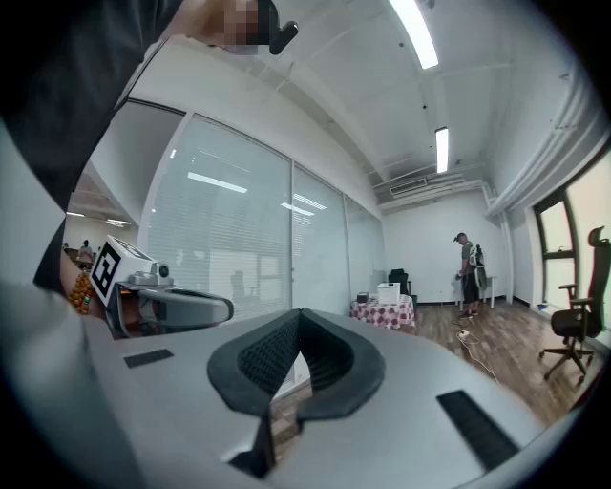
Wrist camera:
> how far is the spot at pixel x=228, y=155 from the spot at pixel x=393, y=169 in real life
Roughly 3788 mm.
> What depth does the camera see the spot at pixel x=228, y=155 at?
Close to 1145 mm.
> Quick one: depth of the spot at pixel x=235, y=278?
I'd estimate 1010 mm.
